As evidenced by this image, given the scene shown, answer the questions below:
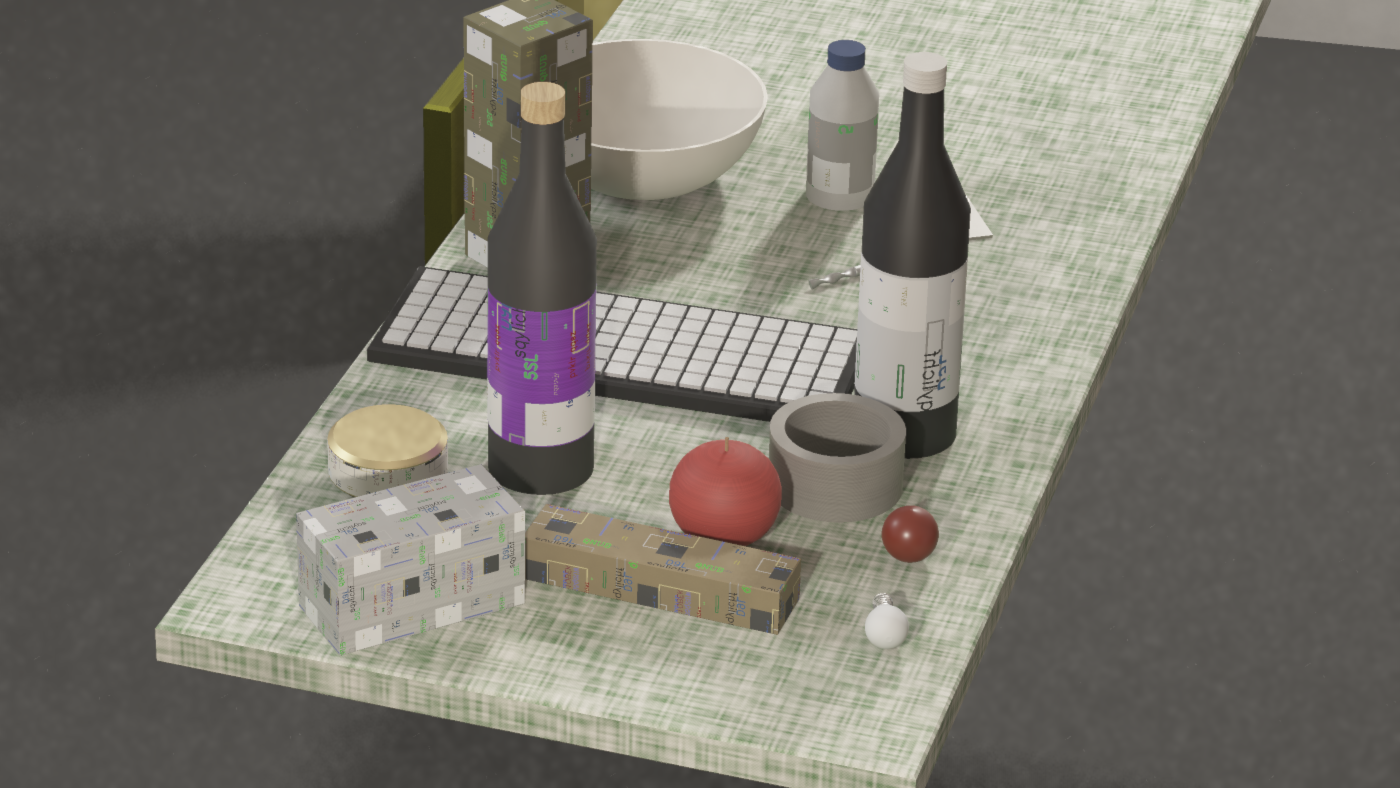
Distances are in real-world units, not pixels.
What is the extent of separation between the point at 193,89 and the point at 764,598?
265.0cm

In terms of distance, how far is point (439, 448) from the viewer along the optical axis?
2990 mm

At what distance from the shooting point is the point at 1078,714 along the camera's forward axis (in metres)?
4.231

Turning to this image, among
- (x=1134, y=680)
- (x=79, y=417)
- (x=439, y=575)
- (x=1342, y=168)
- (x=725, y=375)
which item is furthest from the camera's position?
(x=1342, y=168)

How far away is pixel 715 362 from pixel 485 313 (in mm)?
183

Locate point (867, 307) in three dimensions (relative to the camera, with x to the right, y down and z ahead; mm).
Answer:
(119, -62, 3011)

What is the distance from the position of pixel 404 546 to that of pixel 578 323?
0.755 ft

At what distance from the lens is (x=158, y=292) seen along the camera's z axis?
4910 mm

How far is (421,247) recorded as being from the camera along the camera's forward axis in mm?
5016

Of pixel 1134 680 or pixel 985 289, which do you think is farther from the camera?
pixel 1134 680

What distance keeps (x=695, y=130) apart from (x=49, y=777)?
1077mm

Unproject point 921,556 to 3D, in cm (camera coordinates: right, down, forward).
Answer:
(15.3, 11.2, 292.2)

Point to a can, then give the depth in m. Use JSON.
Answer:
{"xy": [385, 449], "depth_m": 2.983}

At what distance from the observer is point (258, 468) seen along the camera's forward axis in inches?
180.64

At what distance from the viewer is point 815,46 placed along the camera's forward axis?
362.2cm

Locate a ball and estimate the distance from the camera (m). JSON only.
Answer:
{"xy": [910, 534], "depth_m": 2.913}

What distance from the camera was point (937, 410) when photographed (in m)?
3.041

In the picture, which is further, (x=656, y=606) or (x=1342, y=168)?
(x=1342, y=168)

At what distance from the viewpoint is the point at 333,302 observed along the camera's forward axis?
16.075 ft
